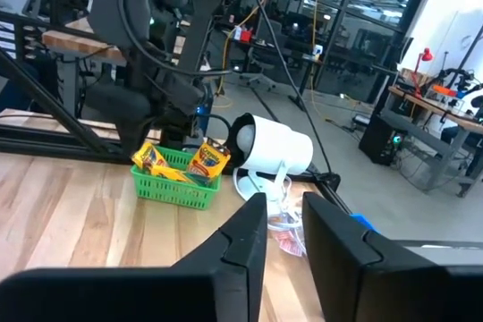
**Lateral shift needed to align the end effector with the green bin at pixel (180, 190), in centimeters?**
15.8 to the left

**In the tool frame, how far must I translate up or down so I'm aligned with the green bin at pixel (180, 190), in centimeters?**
17.4 down

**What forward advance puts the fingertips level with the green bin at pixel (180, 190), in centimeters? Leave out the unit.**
36.4

